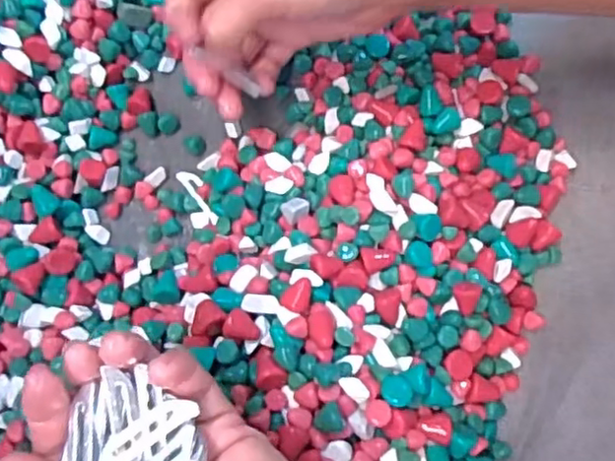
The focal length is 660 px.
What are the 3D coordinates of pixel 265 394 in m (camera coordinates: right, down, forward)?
(-0.019, 0.073, 0.293)

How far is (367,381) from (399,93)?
162 mm

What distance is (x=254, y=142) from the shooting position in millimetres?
369

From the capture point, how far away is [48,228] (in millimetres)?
346

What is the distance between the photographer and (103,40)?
0.377 m

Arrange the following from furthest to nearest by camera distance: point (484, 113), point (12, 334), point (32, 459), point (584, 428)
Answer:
point (484, 113), point (12, 334), point (584, 428), point (32, 459)

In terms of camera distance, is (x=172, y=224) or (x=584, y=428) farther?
(x=172, y=224)

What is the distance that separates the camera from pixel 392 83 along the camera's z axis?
1.207ft

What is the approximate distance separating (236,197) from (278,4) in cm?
10.5

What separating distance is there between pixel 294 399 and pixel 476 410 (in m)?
0.094

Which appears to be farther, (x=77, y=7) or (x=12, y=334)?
(x=77, y=7)

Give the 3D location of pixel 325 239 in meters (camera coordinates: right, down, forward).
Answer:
(0.009, 0.005, 0.334)

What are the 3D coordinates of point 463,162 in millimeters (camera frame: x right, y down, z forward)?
(83, -36, 349)

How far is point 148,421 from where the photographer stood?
0.758 ft

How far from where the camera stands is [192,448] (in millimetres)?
228

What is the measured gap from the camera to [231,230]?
34.6cm

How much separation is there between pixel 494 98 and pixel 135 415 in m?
0.249

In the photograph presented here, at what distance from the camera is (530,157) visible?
36.8cm

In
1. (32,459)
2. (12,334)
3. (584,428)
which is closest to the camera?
(32,459)

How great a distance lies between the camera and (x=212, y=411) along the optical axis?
0.243 meters

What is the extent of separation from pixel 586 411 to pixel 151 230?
0.234 meters

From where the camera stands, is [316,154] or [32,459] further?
[316,154]

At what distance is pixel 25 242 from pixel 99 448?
158mm
